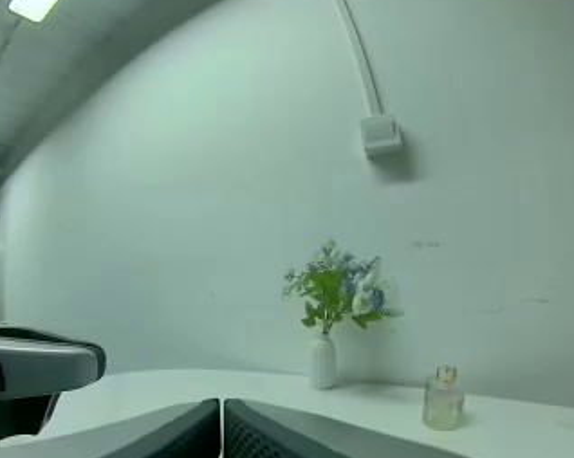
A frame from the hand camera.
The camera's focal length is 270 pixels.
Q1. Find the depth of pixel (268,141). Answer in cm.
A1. ~83 cm.

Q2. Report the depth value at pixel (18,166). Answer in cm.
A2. ~181 cm.

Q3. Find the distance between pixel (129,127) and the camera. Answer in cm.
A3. ~113 cm.

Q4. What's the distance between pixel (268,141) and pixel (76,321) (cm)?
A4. ~130 cm.

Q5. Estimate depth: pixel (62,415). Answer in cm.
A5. ~39 cm.

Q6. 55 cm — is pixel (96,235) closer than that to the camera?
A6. No.

